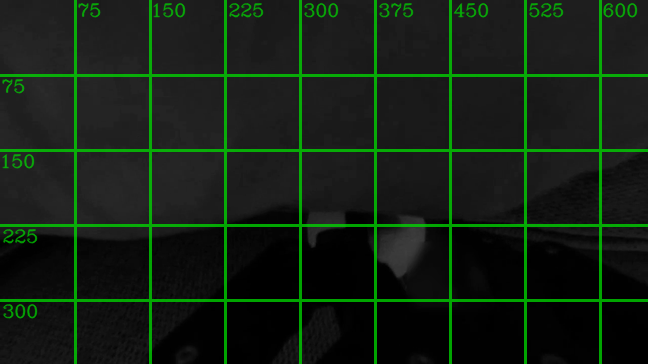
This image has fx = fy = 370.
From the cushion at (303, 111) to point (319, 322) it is fifteen centimetres.
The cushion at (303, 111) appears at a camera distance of seven centimetres.
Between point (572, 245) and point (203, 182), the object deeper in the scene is point (572, 245).
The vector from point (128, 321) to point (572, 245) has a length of twenty-four centimetres.
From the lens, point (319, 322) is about nineteen centimetres away.
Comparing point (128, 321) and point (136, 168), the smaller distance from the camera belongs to point (136, 168).
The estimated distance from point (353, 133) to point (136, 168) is four centimetres.
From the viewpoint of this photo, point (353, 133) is seven centimetres away.
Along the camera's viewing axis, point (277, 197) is nine centimetres out.
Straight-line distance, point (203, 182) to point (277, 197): two centimetres.
